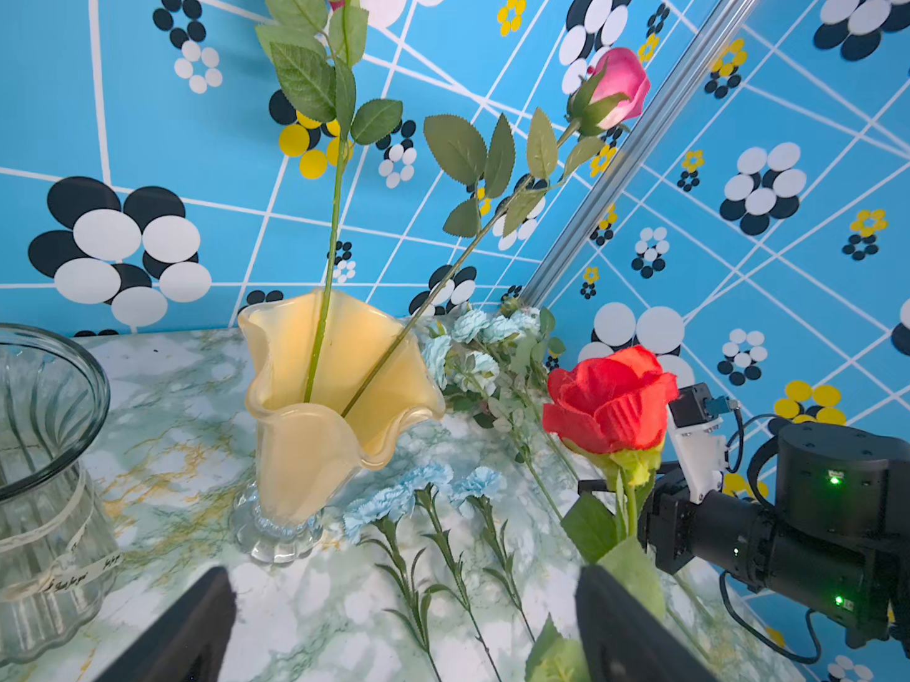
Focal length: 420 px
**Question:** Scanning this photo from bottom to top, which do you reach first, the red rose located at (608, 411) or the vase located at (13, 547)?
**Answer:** the vase

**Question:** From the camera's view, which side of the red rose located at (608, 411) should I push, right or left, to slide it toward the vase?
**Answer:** right

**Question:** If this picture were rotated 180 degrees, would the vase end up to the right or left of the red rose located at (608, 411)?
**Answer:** right

